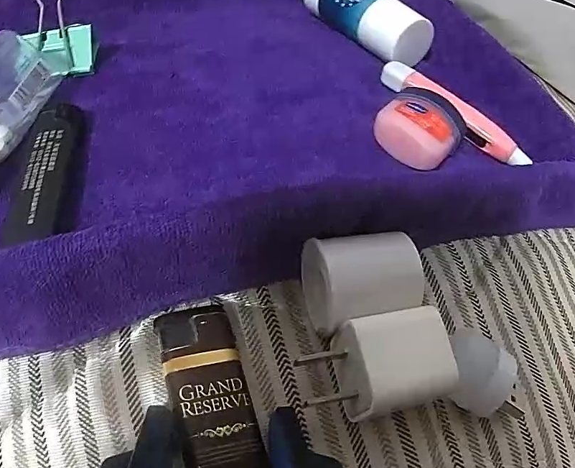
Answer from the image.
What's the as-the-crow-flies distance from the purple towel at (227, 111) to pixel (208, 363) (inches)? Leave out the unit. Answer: 4.6
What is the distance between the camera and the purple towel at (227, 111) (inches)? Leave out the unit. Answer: 7.6
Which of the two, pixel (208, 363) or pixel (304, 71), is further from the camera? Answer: pixel (304, 71)
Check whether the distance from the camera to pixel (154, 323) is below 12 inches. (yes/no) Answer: Yes.
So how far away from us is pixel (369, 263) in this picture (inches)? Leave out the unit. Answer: 5.0
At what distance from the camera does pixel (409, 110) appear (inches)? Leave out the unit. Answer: 7.2
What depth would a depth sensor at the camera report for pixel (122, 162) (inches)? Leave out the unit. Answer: 6.5
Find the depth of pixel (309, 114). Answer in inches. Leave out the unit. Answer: 7.8
